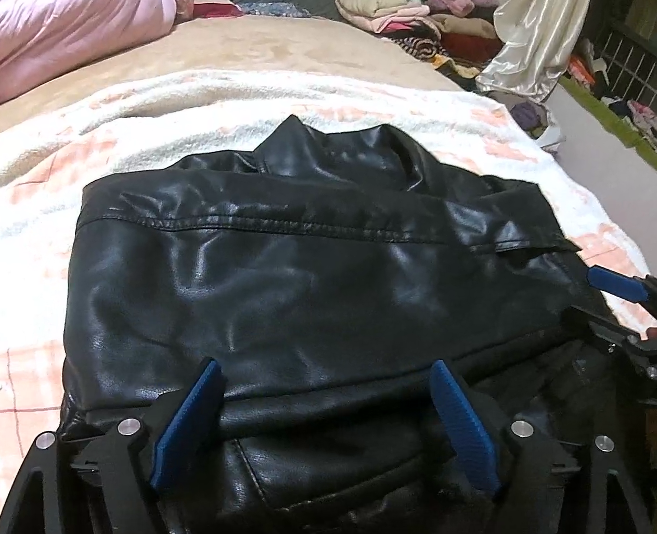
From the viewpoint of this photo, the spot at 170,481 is 6 cm away.
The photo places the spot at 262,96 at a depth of 40 cm.
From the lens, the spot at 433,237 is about 22 cm away.
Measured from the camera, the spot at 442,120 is 46 cm away.
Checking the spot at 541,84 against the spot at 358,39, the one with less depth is the spot at 358,39.
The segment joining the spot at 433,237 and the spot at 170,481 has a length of 21 cm.
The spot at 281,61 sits 59 cm from the camera.
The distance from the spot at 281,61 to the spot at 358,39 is 65 cm.
